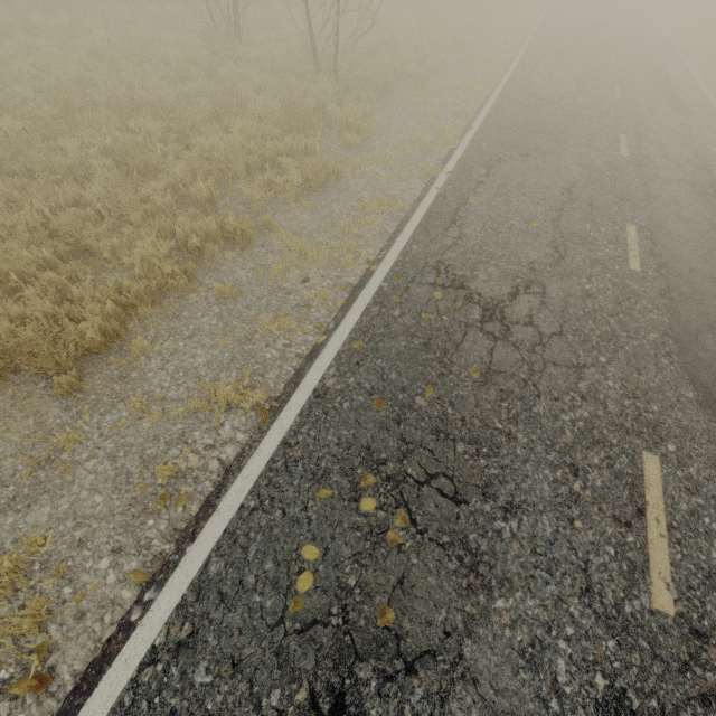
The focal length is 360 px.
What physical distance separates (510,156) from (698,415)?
6.59 metres

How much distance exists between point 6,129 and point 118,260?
3.98 m

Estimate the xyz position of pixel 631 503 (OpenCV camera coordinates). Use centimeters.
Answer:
(264, 141, 345)

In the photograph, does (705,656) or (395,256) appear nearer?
(705,656)

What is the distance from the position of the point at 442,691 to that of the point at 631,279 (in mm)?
6079

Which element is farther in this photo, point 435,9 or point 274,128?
point 435,9

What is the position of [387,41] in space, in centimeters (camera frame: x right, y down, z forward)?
(96, -1024, 1159)

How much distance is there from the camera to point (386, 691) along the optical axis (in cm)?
248

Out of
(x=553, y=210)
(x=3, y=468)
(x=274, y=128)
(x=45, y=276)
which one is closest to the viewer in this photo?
(x=3, y=468)

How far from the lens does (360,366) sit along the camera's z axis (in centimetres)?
419

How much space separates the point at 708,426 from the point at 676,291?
2.57 m

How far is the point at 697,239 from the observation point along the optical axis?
6.70 meters

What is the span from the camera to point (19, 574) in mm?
2805

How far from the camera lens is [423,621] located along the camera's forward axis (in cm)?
274

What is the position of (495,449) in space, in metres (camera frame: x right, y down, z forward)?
(1.40, 0.93, 3.66)

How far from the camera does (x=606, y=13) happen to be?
2253 cm

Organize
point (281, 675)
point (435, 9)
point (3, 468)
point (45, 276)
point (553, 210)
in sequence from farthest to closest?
point (435, 9), point (553, 210), point (45, 276), point (3, 468), point (281, 675)

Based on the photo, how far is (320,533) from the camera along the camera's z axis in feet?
10.0

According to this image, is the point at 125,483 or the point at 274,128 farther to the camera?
the point at 274,128

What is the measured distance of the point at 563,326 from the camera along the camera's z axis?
16.0 feet

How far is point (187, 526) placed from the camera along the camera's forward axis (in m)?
3.12

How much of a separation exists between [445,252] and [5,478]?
232 inches

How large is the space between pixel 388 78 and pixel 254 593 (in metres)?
11.8
